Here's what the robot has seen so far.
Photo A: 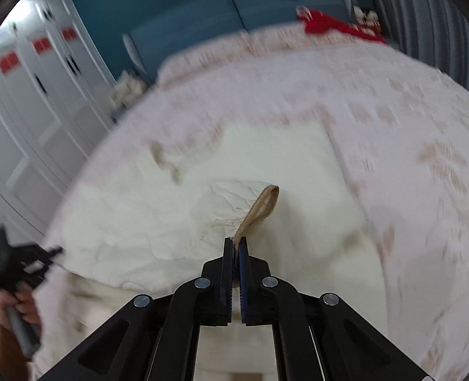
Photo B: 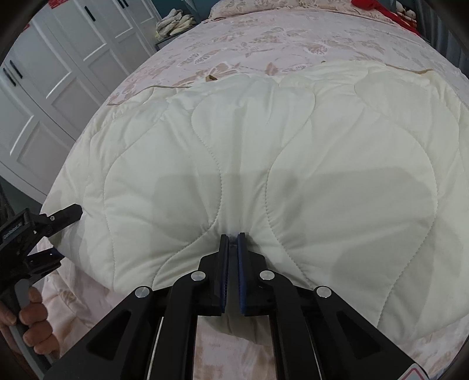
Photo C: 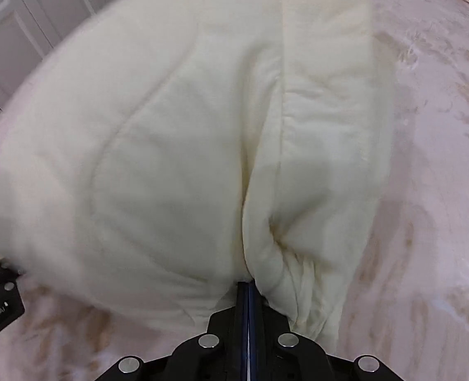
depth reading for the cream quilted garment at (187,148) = 0.127 m
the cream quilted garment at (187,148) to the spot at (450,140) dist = 0.230 m
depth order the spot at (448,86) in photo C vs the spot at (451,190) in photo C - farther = The spot at (448,86) in photo C
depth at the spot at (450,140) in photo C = 0.174 m
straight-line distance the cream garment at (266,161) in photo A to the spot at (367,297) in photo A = 0.207 m
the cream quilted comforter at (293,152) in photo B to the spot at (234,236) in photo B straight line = 0.078 m
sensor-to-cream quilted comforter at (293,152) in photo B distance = 0.134 m
